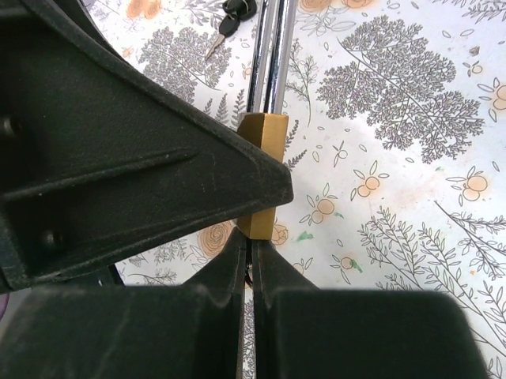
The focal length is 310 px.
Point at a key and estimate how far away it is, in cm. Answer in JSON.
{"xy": [229, 25], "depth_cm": 32.0}
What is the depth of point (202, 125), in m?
0.09
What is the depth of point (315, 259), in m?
0.23
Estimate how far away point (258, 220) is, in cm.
11.2
